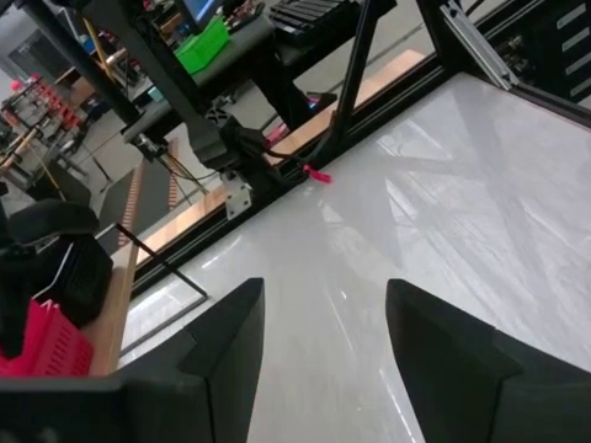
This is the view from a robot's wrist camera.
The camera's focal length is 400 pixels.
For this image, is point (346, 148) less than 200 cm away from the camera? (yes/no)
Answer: yes
